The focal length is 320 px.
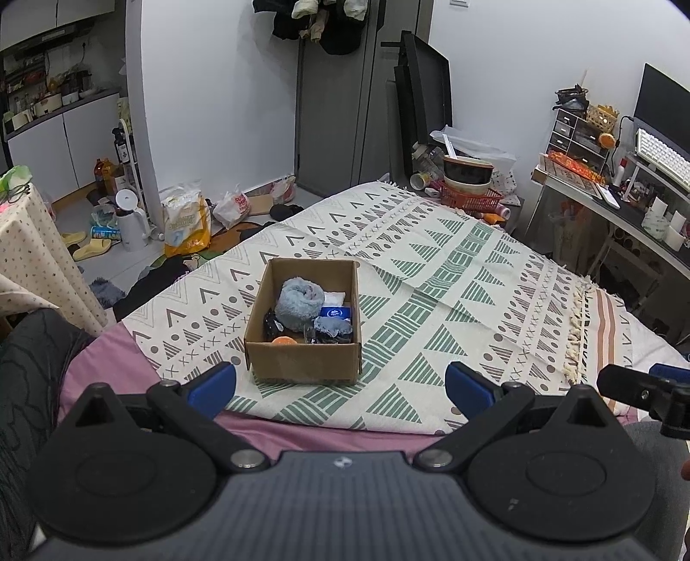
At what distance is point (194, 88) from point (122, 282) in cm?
94.3

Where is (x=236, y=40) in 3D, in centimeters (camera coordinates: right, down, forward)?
(-50.6, -117.9, 113.8)

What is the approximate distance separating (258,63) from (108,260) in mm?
1255

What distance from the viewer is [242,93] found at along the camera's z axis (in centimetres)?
136.1

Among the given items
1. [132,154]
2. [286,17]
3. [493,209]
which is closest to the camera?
[493,209]

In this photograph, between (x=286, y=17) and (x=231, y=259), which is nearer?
(x=231, y=259)

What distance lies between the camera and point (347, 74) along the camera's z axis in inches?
53.83

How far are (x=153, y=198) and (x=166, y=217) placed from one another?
233mm

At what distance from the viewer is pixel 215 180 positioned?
4.965 ft

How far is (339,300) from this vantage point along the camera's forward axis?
0.56 metres

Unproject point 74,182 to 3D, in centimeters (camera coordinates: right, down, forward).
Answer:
(-201.6, -79.3, 169.2)

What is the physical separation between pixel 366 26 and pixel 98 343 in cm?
161.1

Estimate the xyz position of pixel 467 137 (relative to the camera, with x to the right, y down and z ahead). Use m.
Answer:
(0.493, -0.588, 1.095)

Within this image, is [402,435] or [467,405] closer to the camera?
[467,405]

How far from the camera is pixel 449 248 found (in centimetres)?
75.4

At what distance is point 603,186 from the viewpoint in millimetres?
687

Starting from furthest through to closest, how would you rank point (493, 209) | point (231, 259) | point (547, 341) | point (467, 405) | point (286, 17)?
point (286, 17) > point (493, 209) > point (231, 259) > point (547, 341) > point (467, 405)

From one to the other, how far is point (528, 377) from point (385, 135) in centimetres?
132.4

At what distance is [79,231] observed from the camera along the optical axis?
147.3 centimetres

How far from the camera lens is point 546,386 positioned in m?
0.46

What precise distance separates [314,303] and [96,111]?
2406 millimetres

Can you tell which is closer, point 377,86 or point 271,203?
point 377,86

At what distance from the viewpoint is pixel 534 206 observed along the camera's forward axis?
0.81m
